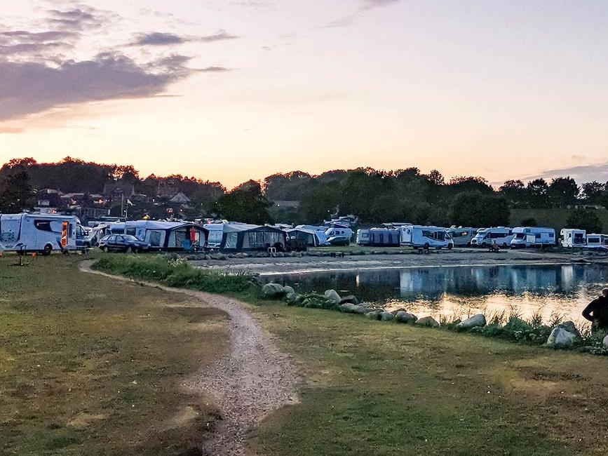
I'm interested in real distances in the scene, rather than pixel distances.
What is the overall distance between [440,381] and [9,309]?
11407mm

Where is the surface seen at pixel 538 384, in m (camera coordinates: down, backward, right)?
(2.23, -10.16, 3.35)

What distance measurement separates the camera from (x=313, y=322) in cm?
1638

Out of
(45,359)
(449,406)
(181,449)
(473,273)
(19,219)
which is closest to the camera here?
(181,449)

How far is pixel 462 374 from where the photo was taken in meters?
10.8

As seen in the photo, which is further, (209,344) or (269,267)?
(269,267)

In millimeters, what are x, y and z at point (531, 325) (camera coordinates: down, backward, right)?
(2125, -15551, 4985)

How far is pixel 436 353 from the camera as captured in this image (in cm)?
1258

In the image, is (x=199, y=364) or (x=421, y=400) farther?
(x=199, y=364)

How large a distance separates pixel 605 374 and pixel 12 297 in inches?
605

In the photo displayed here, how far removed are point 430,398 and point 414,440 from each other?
179 cm

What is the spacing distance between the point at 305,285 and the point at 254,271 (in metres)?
6.61

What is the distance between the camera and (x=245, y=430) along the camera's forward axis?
816 cm

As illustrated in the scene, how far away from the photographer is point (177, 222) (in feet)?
168

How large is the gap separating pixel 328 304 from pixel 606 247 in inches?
2545

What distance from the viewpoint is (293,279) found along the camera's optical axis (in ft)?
125

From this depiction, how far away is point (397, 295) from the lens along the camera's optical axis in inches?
1238

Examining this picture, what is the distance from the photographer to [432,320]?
1638 centimetres

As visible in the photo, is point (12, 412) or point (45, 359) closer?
point (12, 412)

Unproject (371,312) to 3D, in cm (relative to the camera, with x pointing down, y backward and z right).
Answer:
(212, -1798, 169)

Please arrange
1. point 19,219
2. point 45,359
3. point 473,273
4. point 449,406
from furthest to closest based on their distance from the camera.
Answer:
point 473,273, point 19,219, point 45,359, point 449,406

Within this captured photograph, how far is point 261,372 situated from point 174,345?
106 inches

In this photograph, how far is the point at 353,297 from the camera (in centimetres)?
2107
